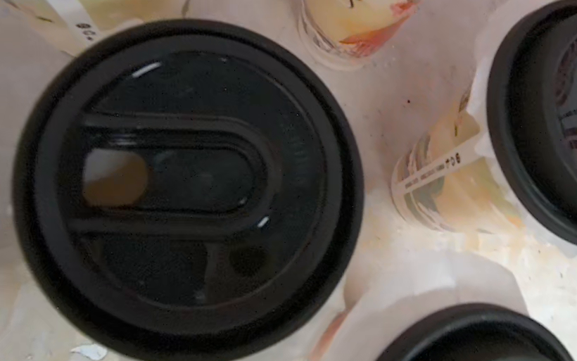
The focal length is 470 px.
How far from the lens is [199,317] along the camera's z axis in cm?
12.3

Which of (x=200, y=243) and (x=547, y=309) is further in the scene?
(x=547, y=309)

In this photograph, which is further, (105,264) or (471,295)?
(471,295)

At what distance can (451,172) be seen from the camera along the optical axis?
20.9cm

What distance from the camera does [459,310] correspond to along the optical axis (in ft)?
0.46

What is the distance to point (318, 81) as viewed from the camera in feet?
0.47

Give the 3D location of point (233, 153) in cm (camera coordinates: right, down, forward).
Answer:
(-1.3, -0.7, 13.1)

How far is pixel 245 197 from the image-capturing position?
0.13m

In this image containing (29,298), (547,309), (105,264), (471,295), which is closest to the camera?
(105,264)

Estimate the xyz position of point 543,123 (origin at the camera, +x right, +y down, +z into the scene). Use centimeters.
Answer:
(8.4, -1.8, 14.2)

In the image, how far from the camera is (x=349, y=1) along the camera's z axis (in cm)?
23.4

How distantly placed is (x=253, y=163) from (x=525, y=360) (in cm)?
9.3

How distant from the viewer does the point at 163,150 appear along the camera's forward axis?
130mm

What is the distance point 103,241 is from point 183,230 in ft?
0.06

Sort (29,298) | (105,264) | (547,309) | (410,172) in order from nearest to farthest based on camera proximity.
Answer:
(105,264), (410,172), (29,298), (547,309)

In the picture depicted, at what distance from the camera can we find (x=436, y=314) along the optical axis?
140 mm

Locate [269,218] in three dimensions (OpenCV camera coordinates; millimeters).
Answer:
(-4, 9, 129)

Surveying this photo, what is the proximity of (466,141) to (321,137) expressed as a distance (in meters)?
0.09

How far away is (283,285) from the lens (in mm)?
127

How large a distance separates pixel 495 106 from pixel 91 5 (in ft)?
0.46

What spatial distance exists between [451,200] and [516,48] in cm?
8.6

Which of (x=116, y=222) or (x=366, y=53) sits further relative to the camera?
(x=366, y=53)

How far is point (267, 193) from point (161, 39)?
45 mm
